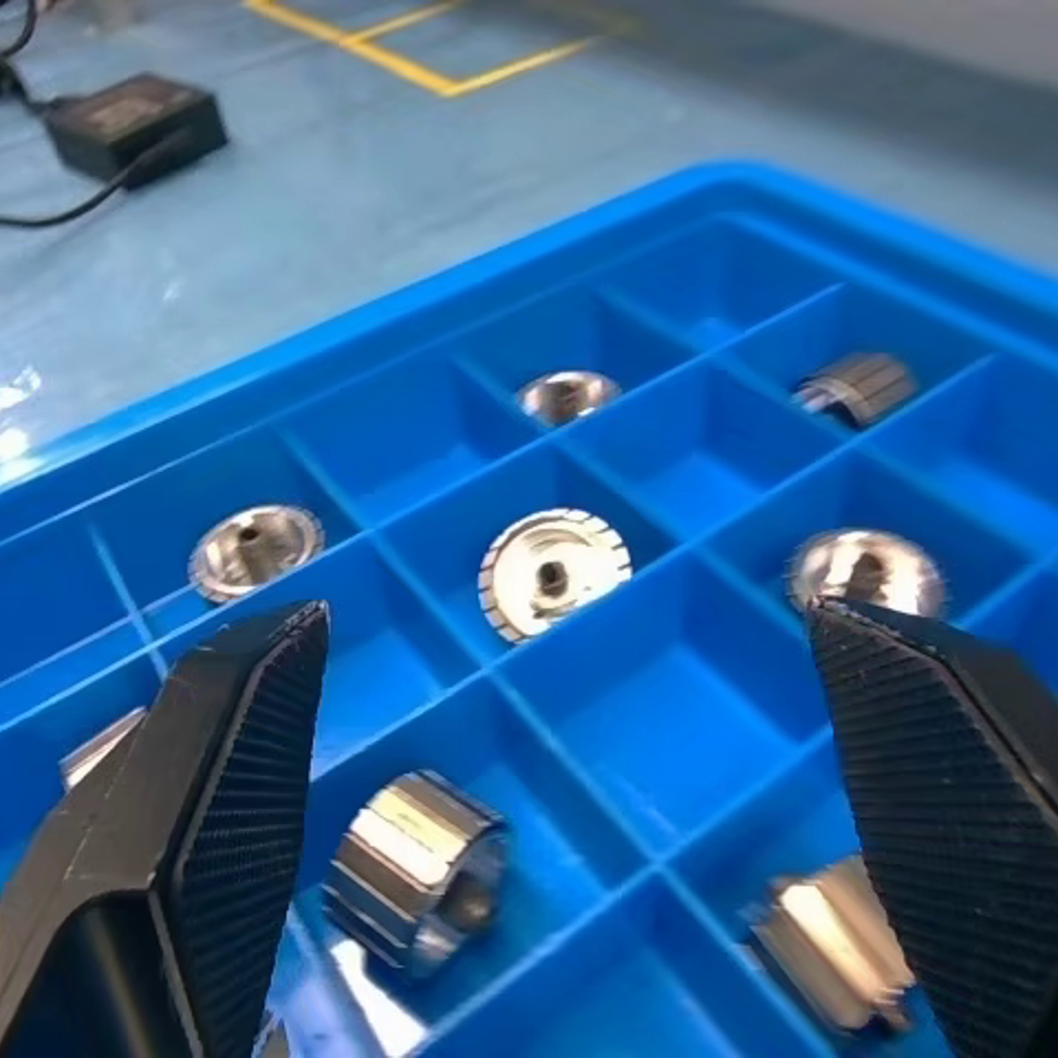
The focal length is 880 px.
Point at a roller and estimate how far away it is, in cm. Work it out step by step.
Pixel: (417, 867)
Endpoints: (368, 950), (470, 801)
Apparent size = sqrt((470 - 368)**2 + (950 - 801)**2) = 181 px
Real size ~ 3.3 cm
Distance = focal length * real size / apparent size = 880 * 3.3 / 181 = 16.0 cm
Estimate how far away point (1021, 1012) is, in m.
0.064
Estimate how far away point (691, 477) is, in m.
0.261
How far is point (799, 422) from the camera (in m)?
0.240
